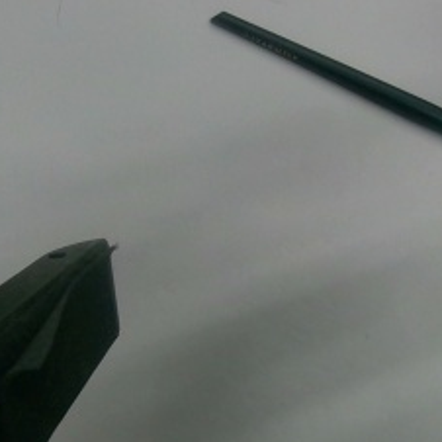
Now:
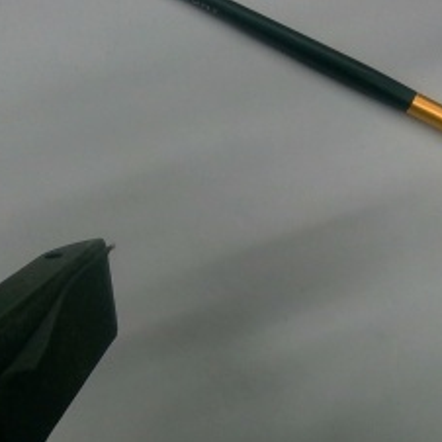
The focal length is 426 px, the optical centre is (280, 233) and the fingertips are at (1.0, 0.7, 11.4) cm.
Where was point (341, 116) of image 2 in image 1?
[409, 147]
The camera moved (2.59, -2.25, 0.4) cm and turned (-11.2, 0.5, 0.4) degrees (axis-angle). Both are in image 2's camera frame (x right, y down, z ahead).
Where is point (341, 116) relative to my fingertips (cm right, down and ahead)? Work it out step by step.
Same point in image 1: (409, 147)
Lens distortion: small
Corrected for the turn = (409, 147) rotated by (11.2, -0.5, -0.4) degrees = (412, 55)
Shift in x = 412 - 341 = 71 px
Pixels from centre = 412 - 280 = 132 px
Depth = (focal length * move right - pixels from centre * move ahead) / shift = (426 * 2.59 - 132 * 0.4) / 71 = (1103.34 - 52.8) / 71 = 1050.54 / 71 = 14.8 cm
Right of the camera = (x - centre x) * depth / focal length = (341 - 280) * 14.8 / 426 = 2.1 cm
Down from the camera = (y - centre y) * depth / focal length = (116 - 233) * 14.8 / 426 = -4.1 cm
From the fingertips = (right, down, depth) - fingertips = (2.1, -4.1, 14.8) - (1.0, 0.7, 11.4) = (1.1, -4.8, 3.4) cm
If I closed now, would that point be between the fingertips? no
